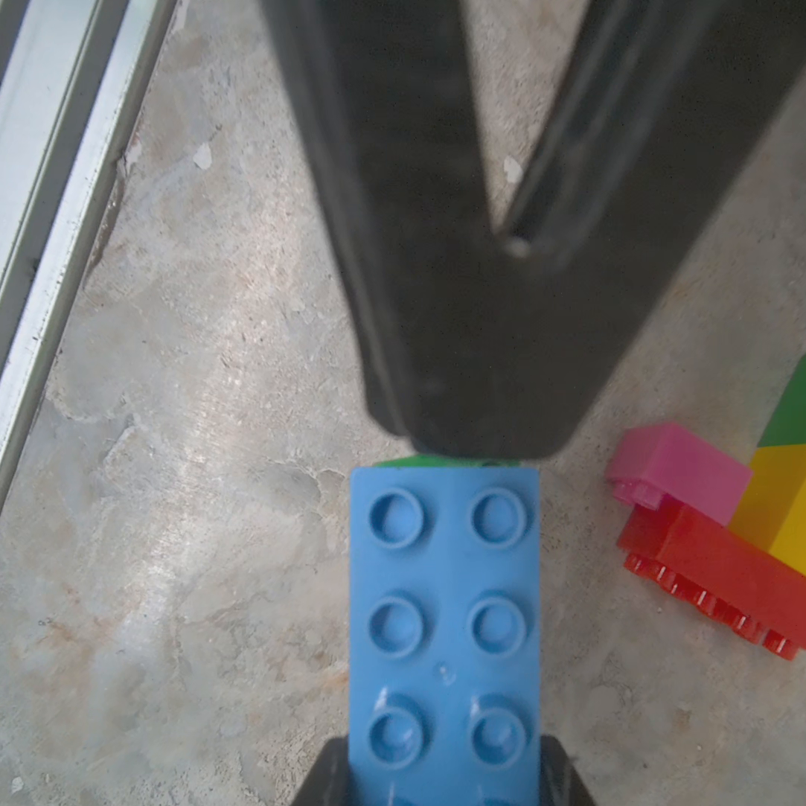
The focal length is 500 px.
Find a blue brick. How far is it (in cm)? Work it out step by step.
Position in the image: (443, 658)
Edges: (349, 671), (539, 673)
Size in pixels = √((539 − 349)² + (673 − 671)²) = 190 px
True size ≈ 3.2 cm
Distance = focal length × true size ÷ size in pixels = 500 × 3.2 ÷ 190 = 8.4 cm
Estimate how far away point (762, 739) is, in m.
0.199
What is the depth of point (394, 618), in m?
0.086
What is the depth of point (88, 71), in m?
0.179
